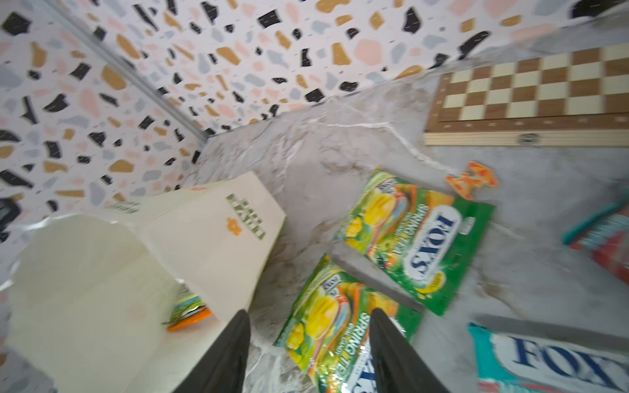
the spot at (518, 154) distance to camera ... 282mm.
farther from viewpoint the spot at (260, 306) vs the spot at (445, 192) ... The spot at (260, 306).
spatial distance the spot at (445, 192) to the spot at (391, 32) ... 321mm.
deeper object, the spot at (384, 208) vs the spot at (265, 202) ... The spot at (265, 202).
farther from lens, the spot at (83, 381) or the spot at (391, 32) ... The spot at (391, 32).
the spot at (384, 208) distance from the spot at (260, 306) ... 253mm.
